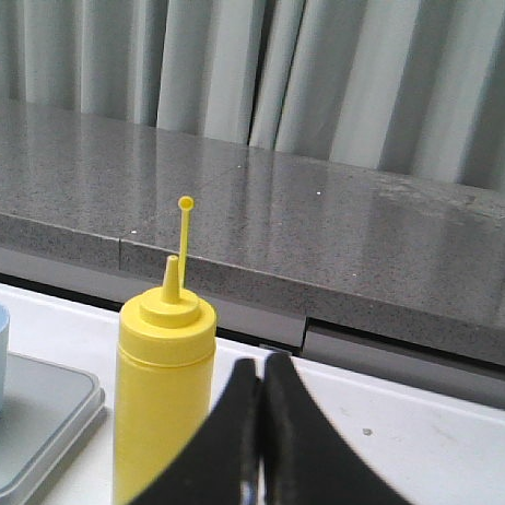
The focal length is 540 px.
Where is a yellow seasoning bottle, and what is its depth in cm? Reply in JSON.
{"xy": [166, 325], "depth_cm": 32.6}
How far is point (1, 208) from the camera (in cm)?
64.5
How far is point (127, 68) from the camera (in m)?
1.217
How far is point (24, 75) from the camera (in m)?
1.284
